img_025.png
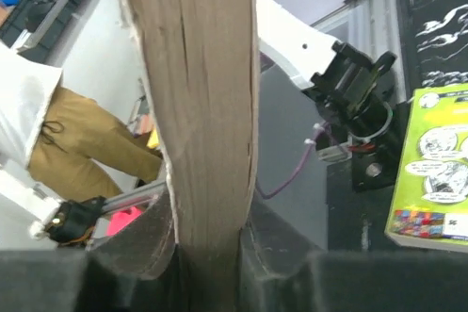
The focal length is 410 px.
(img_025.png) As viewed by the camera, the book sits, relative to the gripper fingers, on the right.
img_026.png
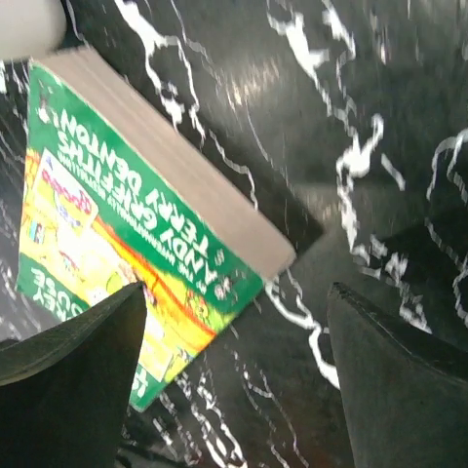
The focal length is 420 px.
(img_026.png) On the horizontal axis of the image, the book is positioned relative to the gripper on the left.
